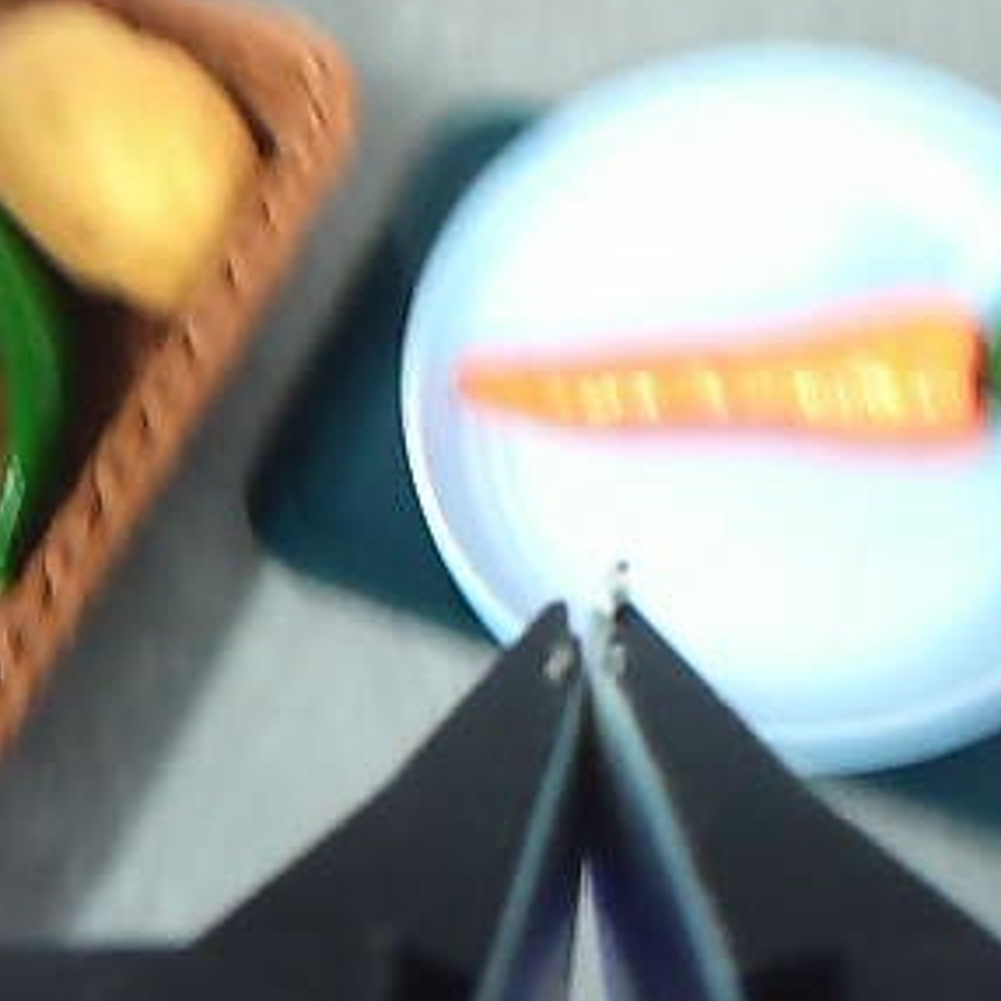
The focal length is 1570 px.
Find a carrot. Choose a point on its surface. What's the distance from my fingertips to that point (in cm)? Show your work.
Where the fingertips would meet: pixel (600, 717), depth: about 12.3 cm
Carrot: pixel (890, 376), depth: about 38.9 cm
Ahead = object depth - fingertip depth = 38.9 - 12.3 = 26.6 cm
Right of the fingertips: about 7.4 cm
Down from the fingertips: about -2.0 cm
Straight-line distance = sqrt(ahead^2 + right^2 + down^2) = sqrt(26.6^2 + 7.4^2 + (-2.0)^2) = 27.7 cm
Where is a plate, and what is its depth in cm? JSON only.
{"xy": [883, 603], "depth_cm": 39.3}
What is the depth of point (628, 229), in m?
0.448
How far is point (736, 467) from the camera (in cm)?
41.4
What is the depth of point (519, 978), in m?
0.090
